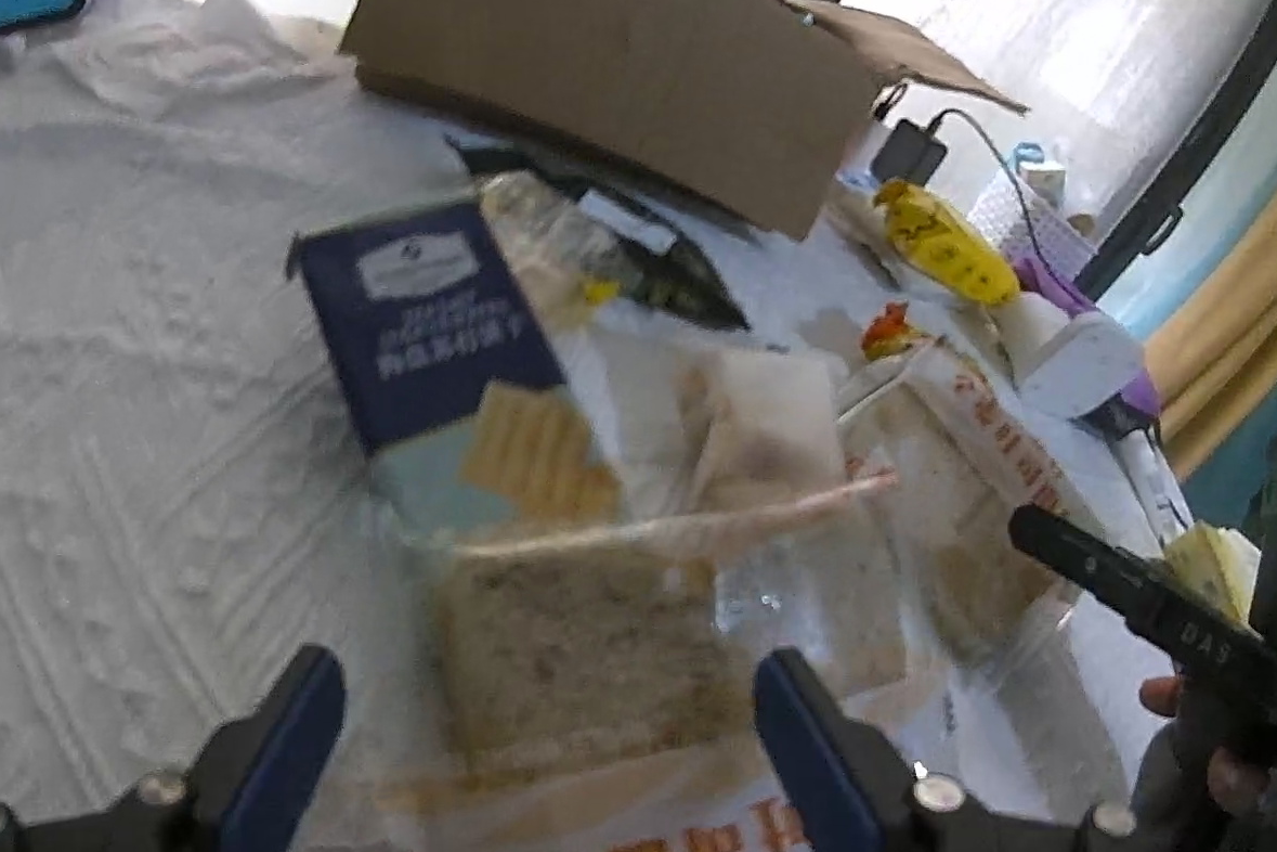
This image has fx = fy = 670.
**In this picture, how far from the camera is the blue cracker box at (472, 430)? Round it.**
Close to 15 centimeters.

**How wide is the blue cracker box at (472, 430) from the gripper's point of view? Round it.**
I'd put it at 5 centimeters.

